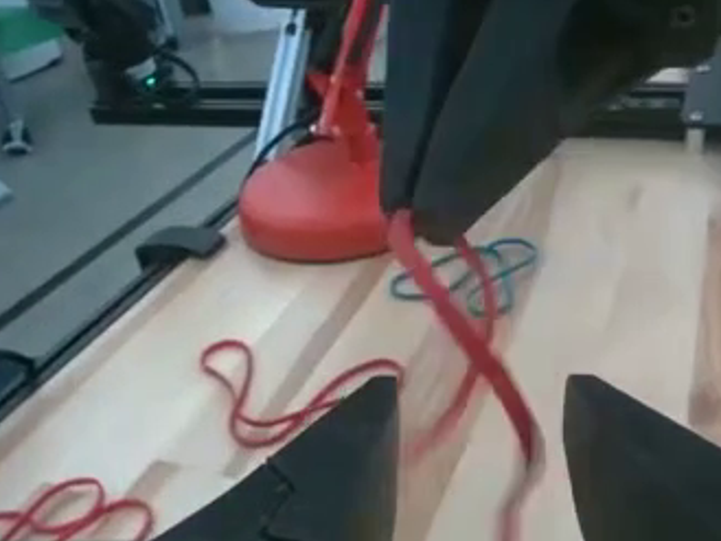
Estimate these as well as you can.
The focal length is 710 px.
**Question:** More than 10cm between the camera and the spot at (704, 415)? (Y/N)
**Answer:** Y

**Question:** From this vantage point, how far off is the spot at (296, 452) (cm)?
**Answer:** Approx. 7.9cm

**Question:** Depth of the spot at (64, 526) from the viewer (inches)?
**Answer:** Approx. 12.0in

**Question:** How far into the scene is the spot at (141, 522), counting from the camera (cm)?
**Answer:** Approx. 29.9cm

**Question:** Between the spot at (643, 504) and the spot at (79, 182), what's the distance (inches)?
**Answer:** Approx. 115.7in

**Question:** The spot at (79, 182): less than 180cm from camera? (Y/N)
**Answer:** N

